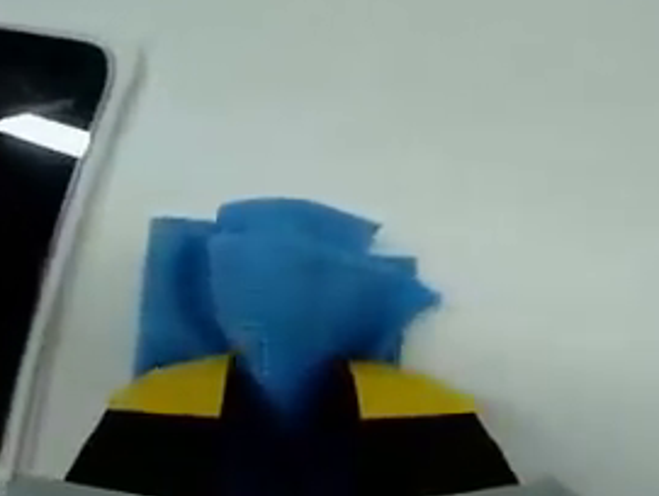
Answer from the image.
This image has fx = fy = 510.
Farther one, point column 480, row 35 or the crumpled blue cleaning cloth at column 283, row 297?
Point column 480, row 35, I'd say.

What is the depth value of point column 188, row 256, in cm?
Roughly 12.2 centimetres.

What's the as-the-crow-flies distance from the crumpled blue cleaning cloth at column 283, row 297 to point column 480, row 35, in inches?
My estimate is 3.9 inches.

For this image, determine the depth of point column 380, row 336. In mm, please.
I'd say 116 millimetres.

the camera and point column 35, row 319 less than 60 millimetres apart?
Nope

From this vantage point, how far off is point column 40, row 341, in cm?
Depth: 14.2 centimetres.

